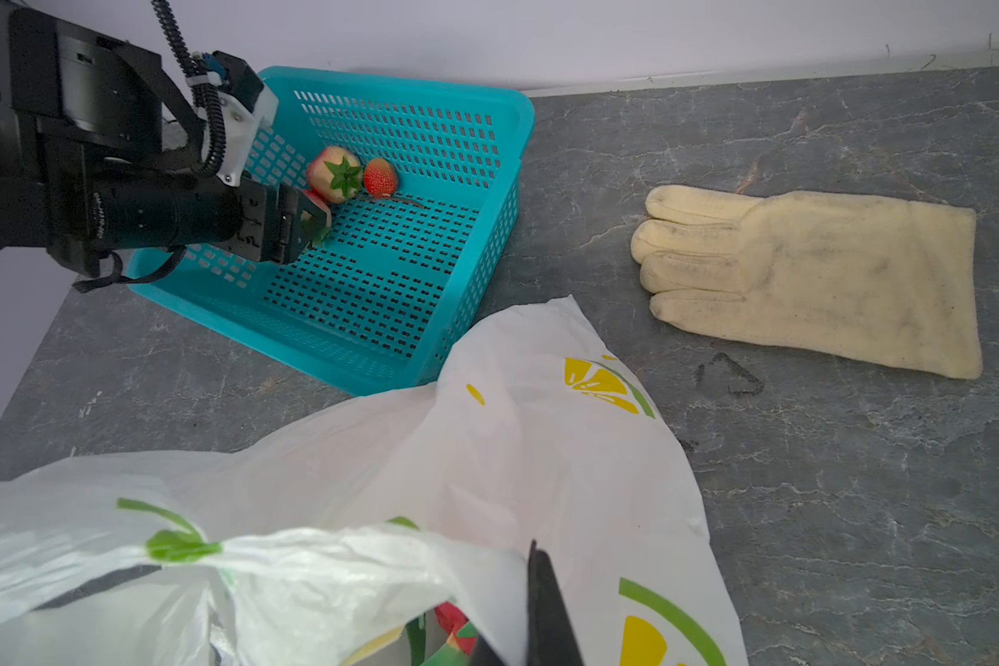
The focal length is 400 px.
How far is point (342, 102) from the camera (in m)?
0.419
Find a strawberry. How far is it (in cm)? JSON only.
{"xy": [382, 183], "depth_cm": 45.1}
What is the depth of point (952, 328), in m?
0.290
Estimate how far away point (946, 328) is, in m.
0.291
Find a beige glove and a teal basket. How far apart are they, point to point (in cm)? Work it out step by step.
Beige glove: at (841, 275), depth: about 31.9 cm
Teal basket: at (362, 315), depth: about 42.8 cm
Offset in the image plane: about 42.3 cm
Depth offset = 42.8 - 31.9 = 10.9 cm
Straight-line distance = sqrt(offset in the image plane^2 + depth offset^2) = sqrt(42.3^2 + 10.9^2) = 43.7 cm
